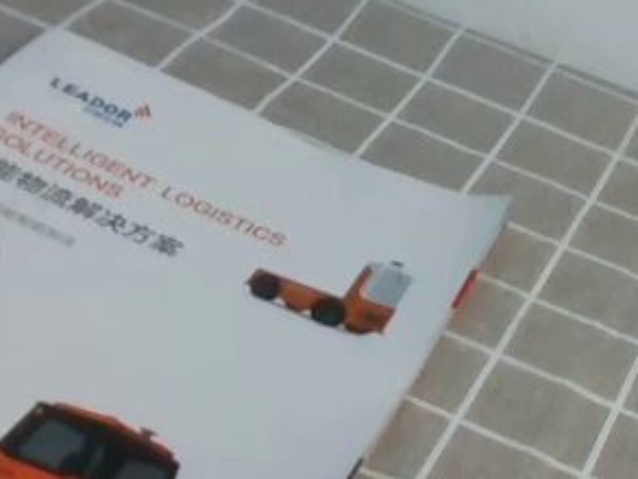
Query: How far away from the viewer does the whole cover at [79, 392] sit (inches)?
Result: about 17.2 inches
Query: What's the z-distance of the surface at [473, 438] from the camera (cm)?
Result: about 45.0 centimeters
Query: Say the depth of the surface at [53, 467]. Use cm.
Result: about 41.3 centimeters
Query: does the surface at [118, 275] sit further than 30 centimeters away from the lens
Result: yes
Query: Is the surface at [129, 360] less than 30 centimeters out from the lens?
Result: no
